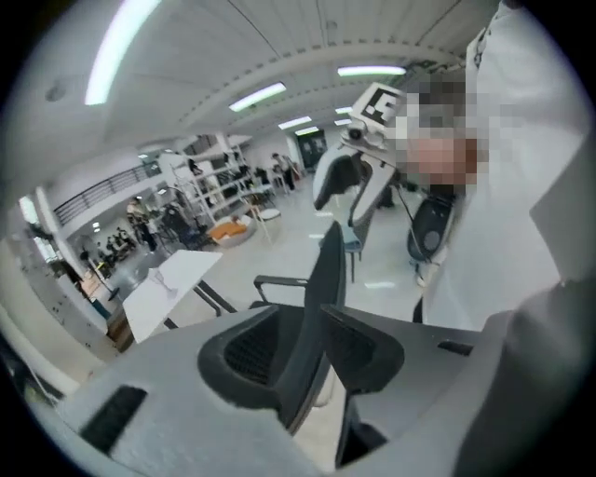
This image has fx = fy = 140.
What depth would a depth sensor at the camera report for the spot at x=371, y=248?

The depth is 5.5 ft.

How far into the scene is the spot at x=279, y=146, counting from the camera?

Somewhere near 15.2 ft.

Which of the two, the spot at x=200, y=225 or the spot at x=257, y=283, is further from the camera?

The spot at x=200, y=225.

